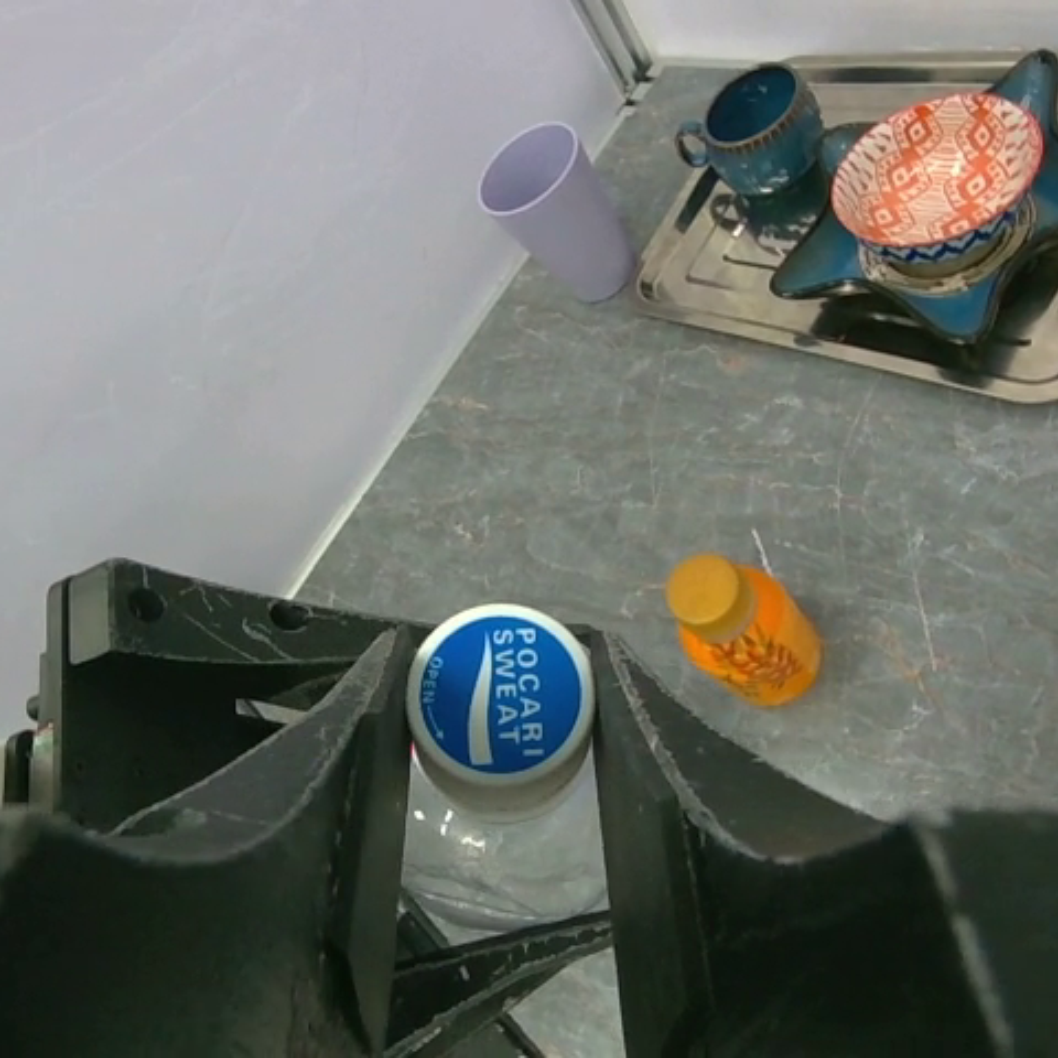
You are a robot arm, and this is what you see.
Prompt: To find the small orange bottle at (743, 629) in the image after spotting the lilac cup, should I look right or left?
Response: right

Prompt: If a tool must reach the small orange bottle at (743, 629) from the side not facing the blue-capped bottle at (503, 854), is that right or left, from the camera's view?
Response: right

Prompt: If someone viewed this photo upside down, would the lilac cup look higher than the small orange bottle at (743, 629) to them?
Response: no

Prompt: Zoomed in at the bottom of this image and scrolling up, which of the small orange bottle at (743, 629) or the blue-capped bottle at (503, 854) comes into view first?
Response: the blue-capped bottle

